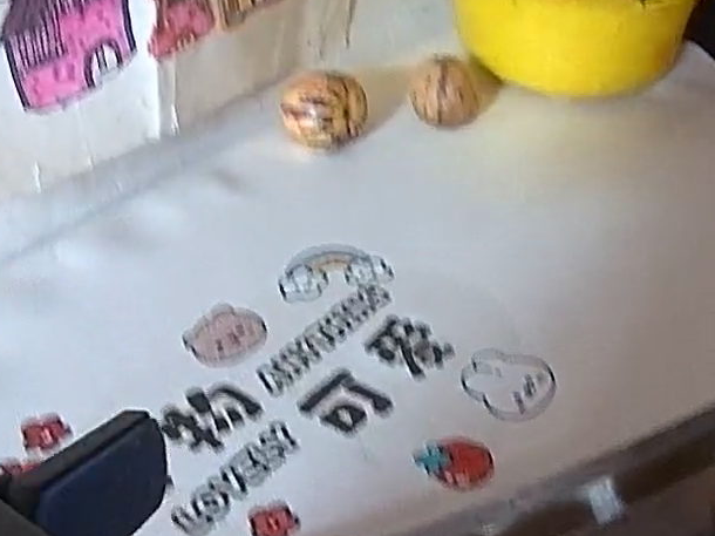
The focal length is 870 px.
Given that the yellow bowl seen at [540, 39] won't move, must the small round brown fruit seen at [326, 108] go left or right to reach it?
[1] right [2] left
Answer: 1
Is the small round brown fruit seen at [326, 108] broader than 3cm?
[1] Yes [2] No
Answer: 1
